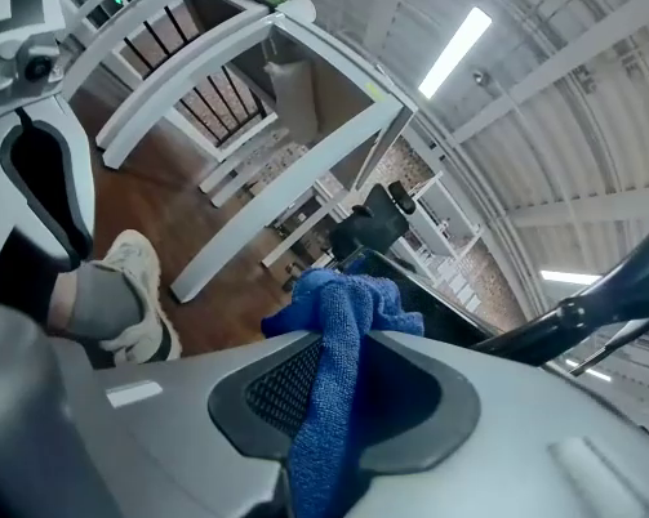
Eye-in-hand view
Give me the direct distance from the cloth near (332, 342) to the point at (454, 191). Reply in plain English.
The estimated distance from the point at (454, 191) to the cloth near (332, 342) is 3.45 m.
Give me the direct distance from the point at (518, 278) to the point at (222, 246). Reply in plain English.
The estimated distance from the point at (222, 246) to the point at (518, 278) is 4.63 m.
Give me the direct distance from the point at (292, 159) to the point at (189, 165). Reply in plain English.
The estimated distance from the point at (189, 165) to the point at (292, 159) is 1.67 m.
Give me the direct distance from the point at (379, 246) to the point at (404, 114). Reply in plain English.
The estimated distance from the point at (404, 114) to the point at (379, 246) is 1.26 m.
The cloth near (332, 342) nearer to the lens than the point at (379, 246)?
yes
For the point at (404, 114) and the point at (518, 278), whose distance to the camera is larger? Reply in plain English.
Of the point at (404, 114) and the point at (518, 278), the camera is farther from the point at (518, 278).
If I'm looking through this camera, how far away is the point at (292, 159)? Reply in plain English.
Seen from the camera, the point at (292, 159) lies at a depth of 2.56 m.
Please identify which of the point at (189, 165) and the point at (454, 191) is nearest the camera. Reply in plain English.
From the camera's viewpoint, the closer of the point at (189, 165) and the point at (454, 191) is the point at (189, 165).
